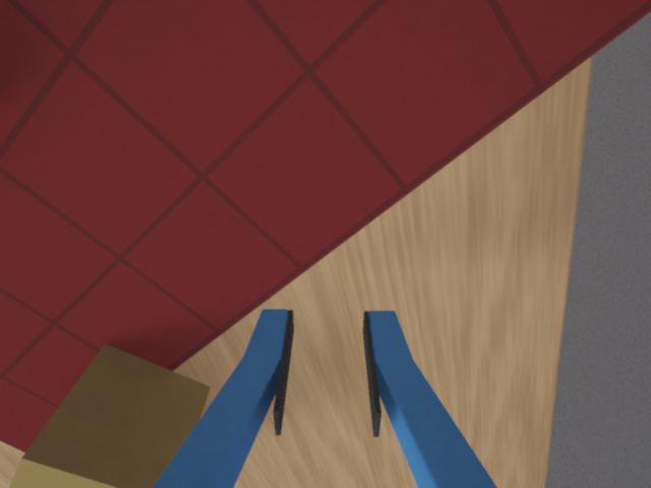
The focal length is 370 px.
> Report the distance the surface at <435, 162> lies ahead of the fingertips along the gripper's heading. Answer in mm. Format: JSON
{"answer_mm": 25}
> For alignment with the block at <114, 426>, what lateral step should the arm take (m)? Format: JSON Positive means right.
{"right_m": -0.08}
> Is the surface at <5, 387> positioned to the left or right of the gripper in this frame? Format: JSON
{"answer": "left"}
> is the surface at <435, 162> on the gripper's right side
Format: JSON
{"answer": true}
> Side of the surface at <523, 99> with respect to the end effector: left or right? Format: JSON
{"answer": "right"}
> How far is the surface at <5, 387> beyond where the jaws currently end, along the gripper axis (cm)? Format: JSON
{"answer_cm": 2}
